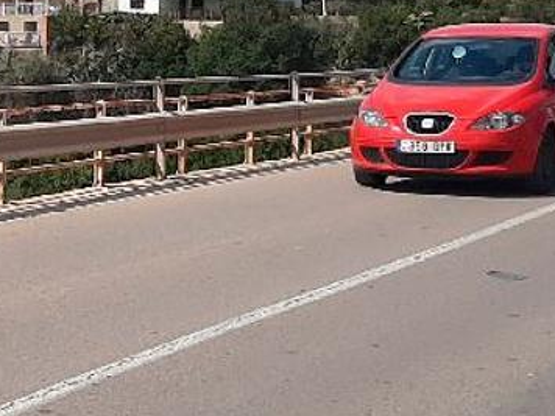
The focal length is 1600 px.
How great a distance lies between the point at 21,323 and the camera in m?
8.77

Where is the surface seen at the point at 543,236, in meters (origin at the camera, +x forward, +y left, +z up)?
(12.66, -2.11, -0.22)

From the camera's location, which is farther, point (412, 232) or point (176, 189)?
point (176, 189)

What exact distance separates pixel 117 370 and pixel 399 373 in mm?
1345

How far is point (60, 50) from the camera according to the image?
72.4 metres

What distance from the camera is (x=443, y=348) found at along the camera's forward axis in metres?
8.27

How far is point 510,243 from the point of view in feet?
39.9

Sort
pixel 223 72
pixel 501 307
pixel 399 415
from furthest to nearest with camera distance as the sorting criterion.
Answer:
pixel 223 72, pixel 501 307, pixel 399 415

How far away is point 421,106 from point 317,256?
13.5ft

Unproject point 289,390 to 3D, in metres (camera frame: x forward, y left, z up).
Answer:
(7.26, -0.05, -0.82)

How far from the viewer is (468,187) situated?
1610cm

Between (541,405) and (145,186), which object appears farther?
(145,186)

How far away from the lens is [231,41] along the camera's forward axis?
65.0 meters

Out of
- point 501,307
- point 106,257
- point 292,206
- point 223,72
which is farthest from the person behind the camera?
point 223,72

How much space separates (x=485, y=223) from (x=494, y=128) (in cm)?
175

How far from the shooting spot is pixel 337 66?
6332 centimetres

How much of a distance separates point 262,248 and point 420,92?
4.17 metres

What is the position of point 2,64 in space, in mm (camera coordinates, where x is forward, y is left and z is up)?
(56548, 9779, 5095)

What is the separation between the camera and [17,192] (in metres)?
17.8

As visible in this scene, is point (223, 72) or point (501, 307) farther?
point (223, 72)

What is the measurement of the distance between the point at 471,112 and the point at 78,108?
3.95 meters

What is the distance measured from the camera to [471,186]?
1624 cm

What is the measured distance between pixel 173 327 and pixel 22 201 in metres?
6.15
